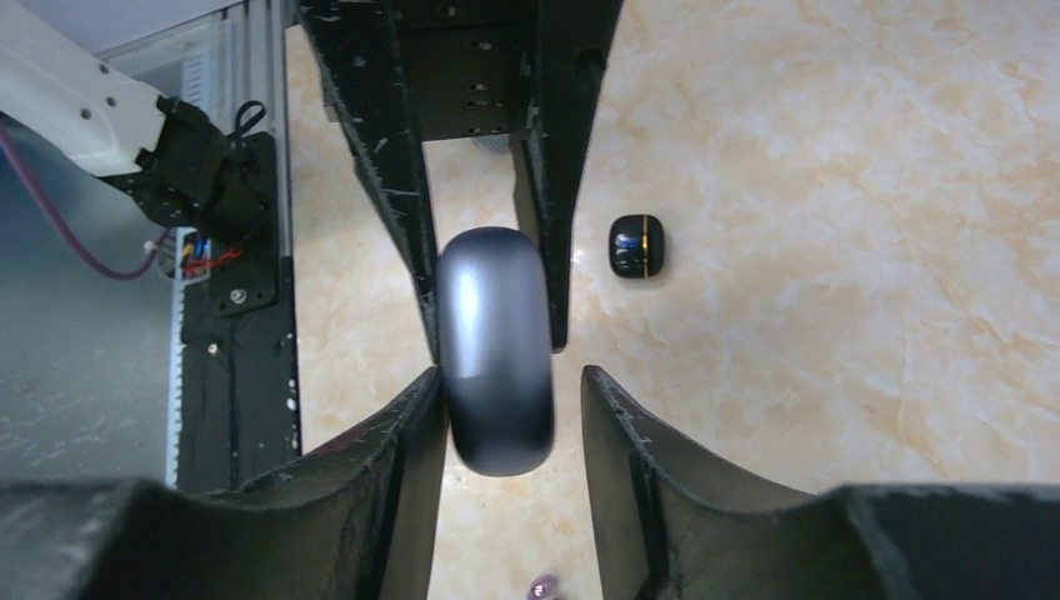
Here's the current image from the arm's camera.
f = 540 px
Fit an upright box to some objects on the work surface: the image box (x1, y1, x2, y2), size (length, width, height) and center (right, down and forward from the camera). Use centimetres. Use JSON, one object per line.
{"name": "small black cube", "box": [609, 214, 665, 279], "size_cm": [4.6, 4.2, 2.4], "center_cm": [8.6, -4.0, 43.4]}

